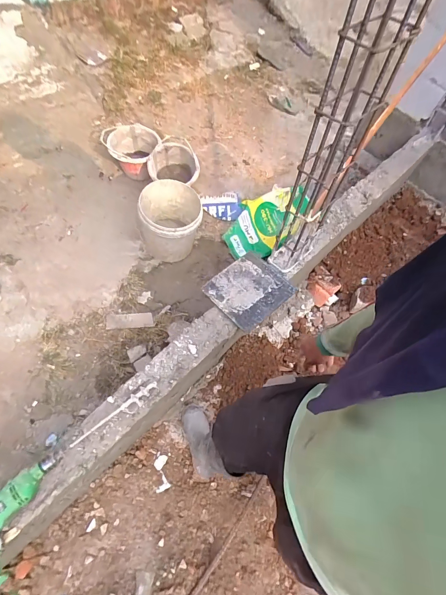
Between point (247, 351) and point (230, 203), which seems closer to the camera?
point (247, 351)

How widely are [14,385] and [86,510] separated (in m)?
0.611

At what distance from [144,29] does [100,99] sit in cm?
47.1

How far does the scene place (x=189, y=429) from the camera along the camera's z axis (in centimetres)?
113.4

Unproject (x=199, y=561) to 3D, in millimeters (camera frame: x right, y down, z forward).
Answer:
(-72, 839, 921)

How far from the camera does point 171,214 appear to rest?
1639 mm

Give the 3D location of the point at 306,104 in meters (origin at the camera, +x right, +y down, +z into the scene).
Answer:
(0.652, -1.491, 2.421)

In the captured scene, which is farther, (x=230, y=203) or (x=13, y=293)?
(x=230, y=203)

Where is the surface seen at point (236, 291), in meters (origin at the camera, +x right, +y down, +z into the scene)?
(0.054, -0.021, 1.173)

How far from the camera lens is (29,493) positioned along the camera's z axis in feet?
2.544

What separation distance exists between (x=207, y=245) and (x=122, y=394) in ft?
3.304

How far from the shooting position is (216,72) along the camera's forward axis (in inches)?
78.94

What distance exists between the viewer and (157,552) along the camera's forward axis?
0.937 metres

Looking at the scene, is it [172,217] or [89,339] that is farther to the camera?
[172,217]

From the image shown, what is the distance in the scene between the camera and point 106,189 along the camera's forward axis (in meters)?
1.714

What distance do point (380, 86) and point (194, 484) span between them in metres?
1.351

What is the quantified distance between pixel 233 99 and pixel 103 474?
7.483ft

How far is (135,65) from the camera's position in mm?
1881

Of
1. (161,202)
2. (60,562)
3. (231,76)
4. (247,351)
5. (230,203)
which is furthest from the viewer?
(231,76)

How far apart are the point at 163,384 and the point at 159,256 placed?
2.717 ft

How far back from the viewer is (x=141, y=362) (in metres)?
1.418

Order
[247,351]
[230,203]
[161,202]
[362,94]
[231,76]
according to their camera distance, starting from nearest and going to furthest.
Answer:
[362,94] → [247,351] → [161,202] → [230,203] → [231,76]

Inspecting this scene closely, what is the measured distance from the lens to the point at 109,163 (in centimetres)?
176.4
